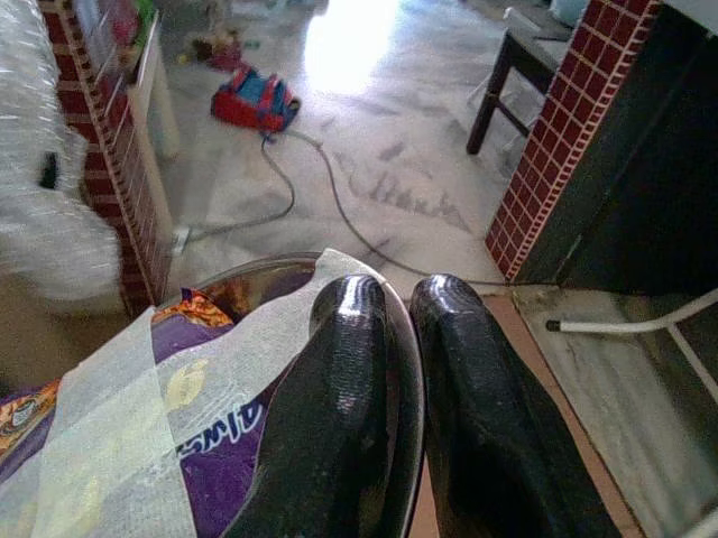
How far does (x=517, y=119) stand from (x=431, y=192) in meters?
0.32

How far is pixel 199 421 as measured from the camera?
112 mm

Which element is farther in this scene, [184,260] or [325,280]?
[184,260]

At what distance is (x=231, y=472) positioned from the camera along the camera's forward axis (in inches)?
4.03

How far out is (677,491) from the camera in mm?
832

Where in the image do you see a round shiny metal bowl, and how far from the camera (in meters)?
[406, 336], 0.092 meters

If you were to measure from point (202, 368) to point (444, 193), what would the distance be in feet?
4.23

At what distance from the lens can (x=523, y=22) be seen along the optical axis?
1.48 metres

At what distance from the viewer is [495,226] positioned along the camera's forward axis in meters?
1.17

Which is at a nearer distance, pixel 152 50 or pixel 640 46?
pixel 640 46

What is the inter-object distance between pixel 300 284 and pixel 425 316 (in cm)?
6.9

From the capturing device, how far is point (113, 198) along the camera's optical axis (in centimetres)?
73.3

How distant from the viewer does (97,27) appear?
622mm

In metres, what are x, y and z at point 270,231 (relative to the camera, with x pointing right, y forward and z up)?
(-0.222, 1.153, 0.079)

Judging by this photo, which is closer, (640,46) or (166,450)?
(166,450)

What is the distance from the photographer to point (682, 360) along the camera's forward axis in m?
1.04

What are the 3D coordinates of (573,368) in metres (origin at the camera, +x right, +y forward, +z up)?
(0.466, 0.988, -0.229)

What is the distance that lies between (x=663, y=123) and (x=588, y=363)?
507mm
